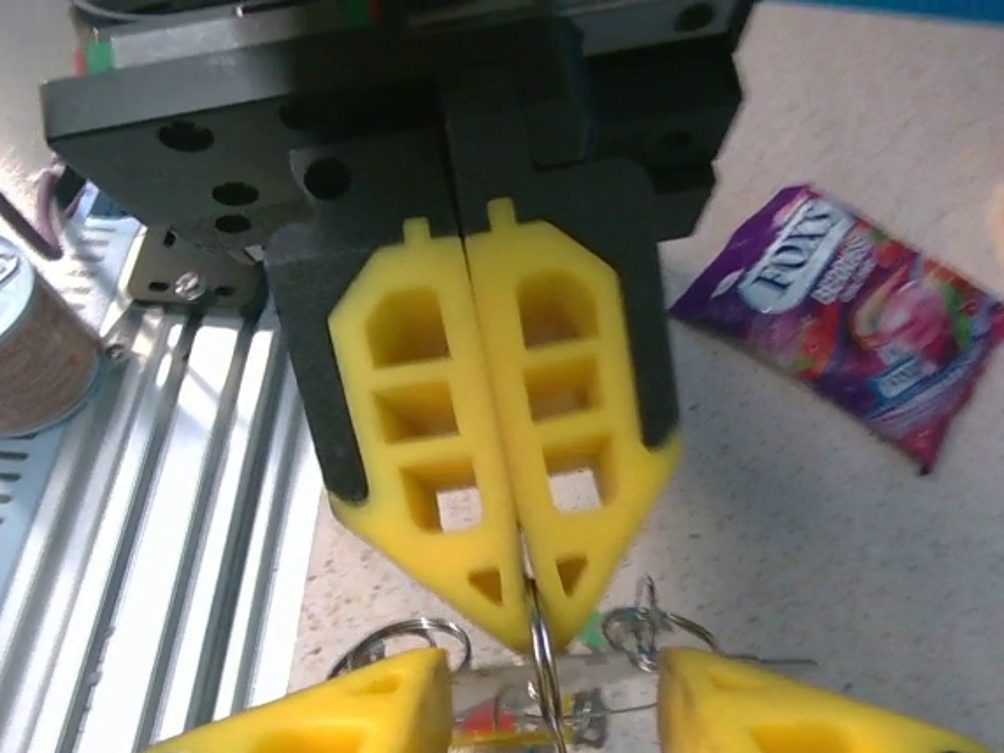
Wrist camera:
Input: The length of the purple sweet bag seen at (x=825, y=297) is what? Use millimeters. Return JSON.
Output: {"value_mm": 160}
Input: How far is the tin can seen at (x=41, y=355) from where the picture was taken? Use millimeters. Return JSON.
Output: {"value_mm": 303}
Input: Tell me the distance between the purple sweet bag seen at (x=825, y=297) and the tin can seen at (x=41, y=355). Use millimeters. Return JSON.
Output: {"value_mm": 390}
